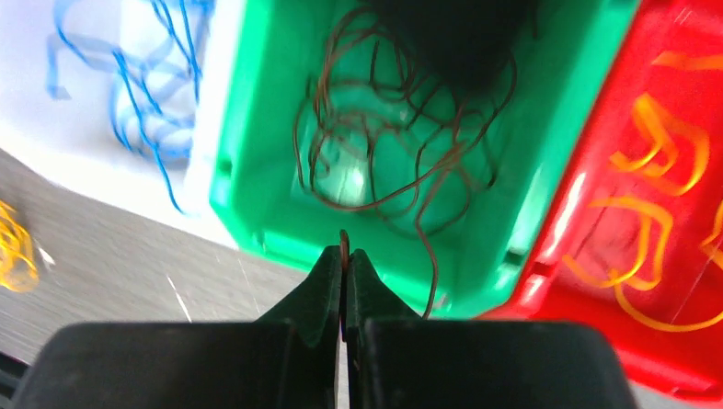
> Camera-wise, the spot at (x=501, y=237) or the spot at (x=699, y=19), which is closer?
The spot at (x=501, y=237).
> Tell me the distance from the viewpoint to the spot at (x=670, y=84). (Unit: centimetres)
About 18.6 centimetres.
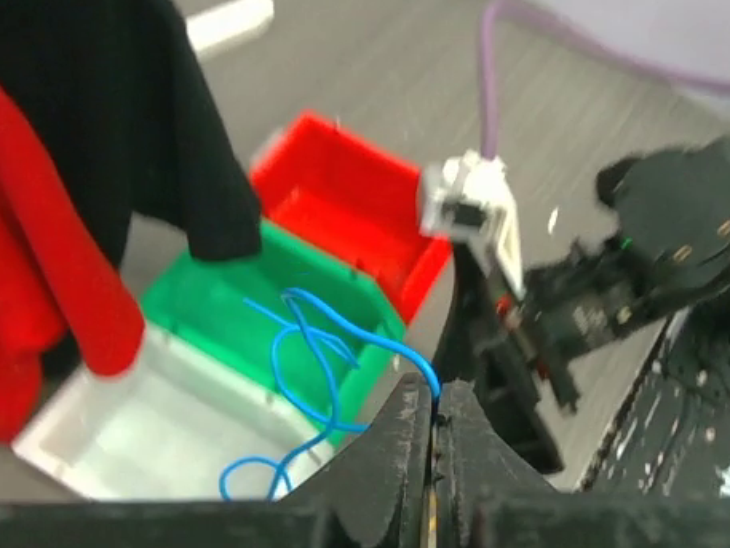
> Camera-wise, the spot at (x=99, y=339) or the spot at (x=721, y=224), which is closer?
The spot at (x=721, y=224).
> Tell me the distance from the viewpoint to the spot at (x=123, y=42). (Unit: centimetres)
About 35.1 centimetres.
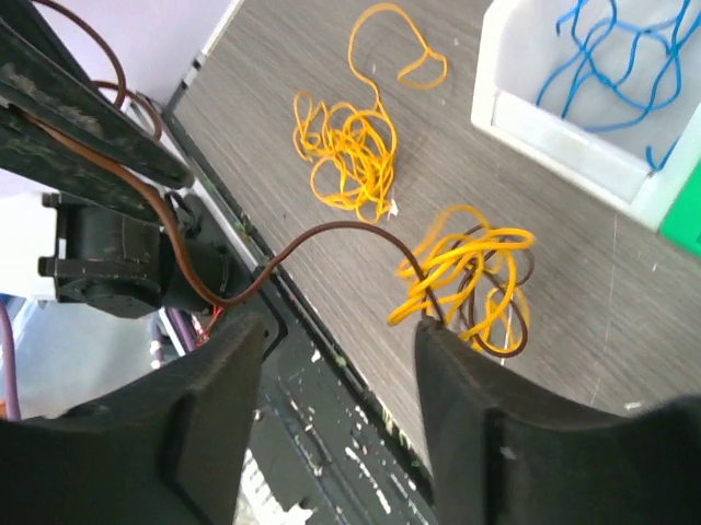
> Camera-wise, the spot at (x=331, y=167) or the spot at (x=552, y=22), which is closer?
The spot at (x=552, y=22).
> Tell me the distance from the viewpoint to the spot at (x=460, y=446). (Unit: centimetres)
About 9.2 centimetres.
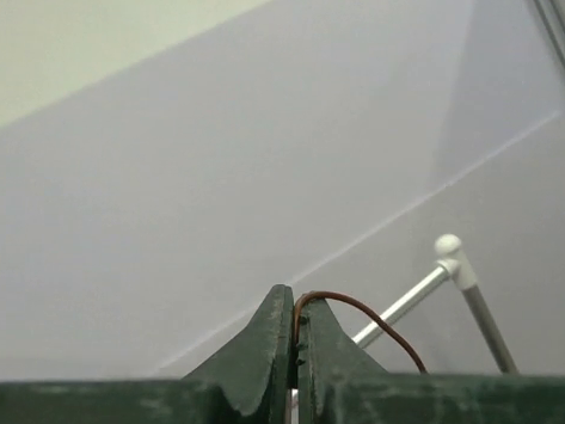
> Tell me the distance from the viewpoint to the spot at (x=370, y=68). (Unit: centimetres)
About 77.9 centimetres.
